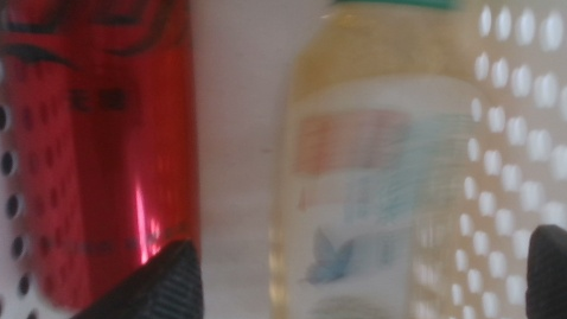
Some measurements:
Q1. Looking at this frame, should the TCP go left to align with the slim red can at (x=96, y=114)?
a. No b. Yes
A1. b

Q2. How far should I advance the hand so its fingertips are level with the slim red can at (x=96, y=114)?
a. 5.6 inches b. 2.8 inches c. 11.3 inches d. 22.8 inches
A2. b

